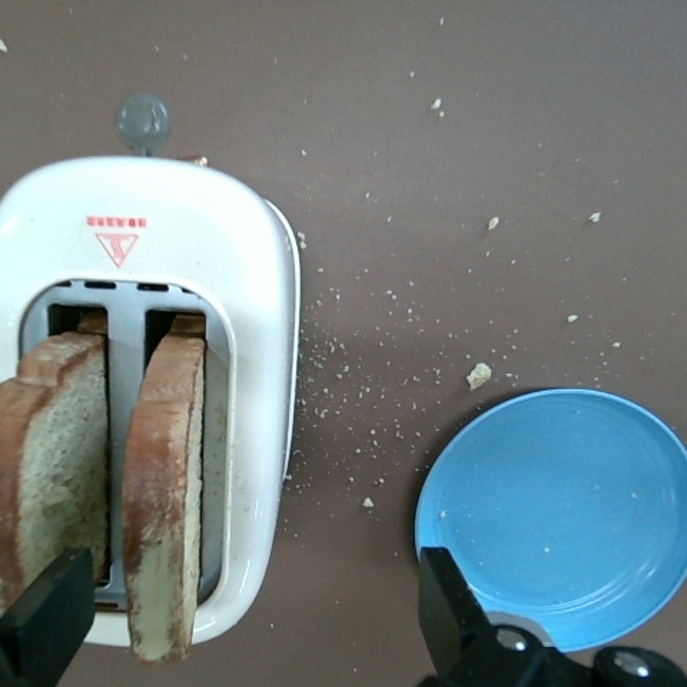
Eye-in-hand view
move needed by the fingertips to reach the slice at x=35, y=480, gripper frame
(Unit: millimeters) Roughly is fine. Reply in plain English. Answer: Estimate: 73 mm to the left, 19 mm up and 15 mm forward.
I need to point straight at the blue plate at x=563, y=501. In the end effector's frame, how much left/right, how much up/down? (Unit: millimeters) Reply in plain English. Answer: The alignment correction needed for the blue plate at x=563, y=501 in the tool frame is 206 mm to the right and 68 mm down.
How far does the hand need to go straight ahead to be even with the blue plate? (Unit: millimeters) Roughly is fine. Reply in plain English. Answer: That'd be 230 mm.
